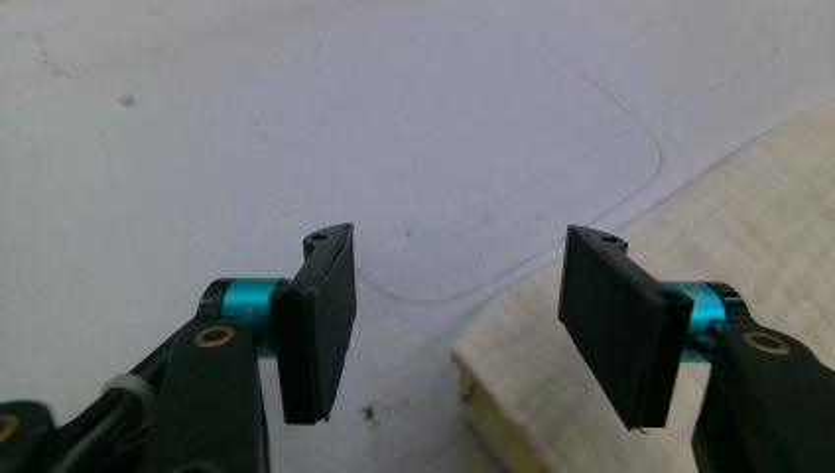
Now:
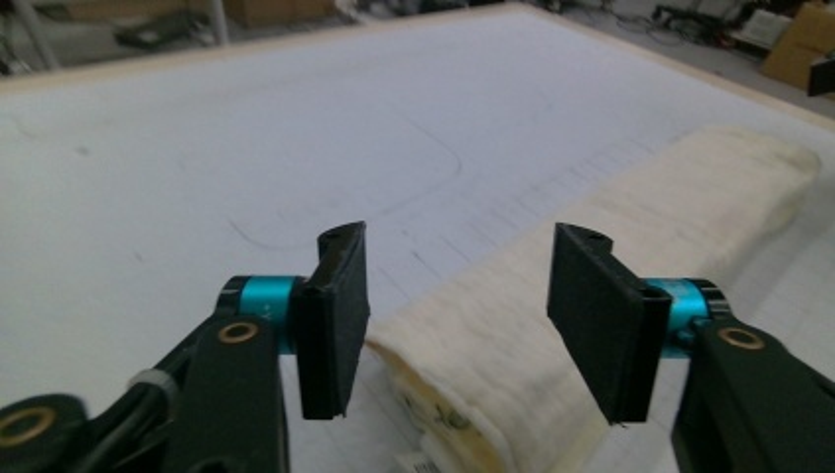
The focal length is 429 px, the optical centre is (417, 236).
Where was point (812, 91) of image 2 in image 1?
out of view
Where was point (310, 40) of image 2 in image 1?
out of view
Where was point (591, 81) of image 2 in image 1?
[834, 2]
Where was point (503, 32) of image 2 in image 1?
out of view
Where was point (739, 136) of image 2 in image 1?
out of view
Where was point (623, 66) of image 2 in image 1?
out of view
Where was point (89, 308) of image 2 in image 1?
hidden
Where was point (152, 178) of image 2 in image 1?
[223, 154]
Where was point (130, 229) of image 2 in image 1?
[198, 249]
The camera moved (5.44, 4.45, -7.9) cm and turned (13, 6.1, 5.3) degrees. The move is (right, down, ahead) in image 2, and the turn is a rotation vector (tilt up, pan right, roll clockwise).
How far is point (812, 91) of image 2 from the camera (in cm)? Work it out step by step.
Same point in image 1: out of view, so can't triangulate
Depth ≈ 30.3 cm
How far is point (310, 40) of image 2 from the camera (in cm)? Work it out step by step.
Same point in image 1: out of view, so can't triangulate
Depth ≈ 40.4 cm
